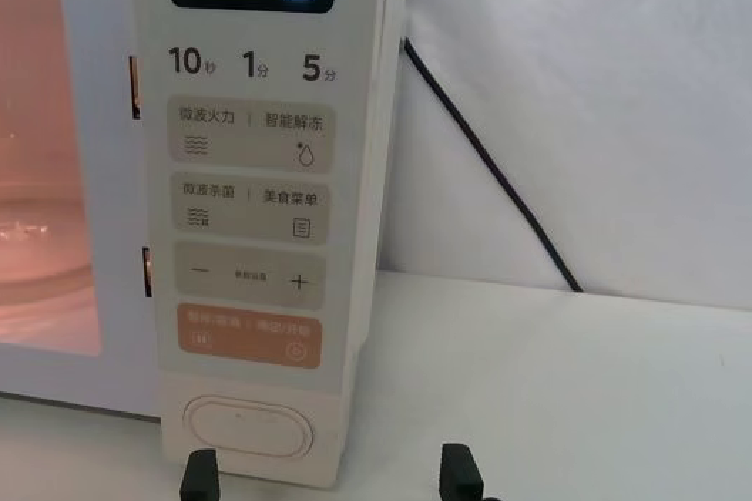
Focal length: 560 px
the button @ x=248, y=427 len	0.057 m
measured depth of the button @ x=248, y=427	0.239 m
